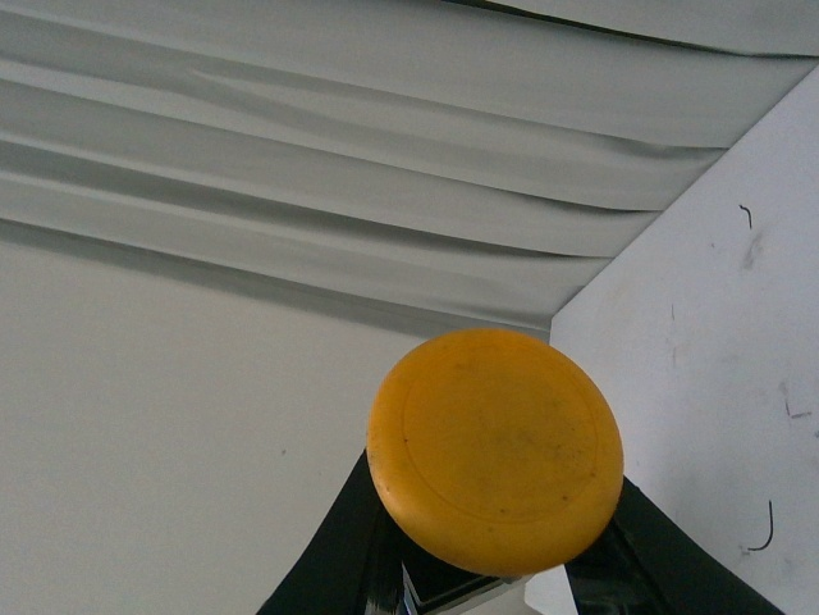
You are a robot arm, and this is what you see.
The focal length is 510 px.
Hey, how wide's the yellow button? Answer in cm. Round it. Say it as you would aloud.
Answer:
Four centimetres
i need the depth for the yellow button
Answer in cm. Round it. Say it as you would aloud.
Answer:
Seven centimetres
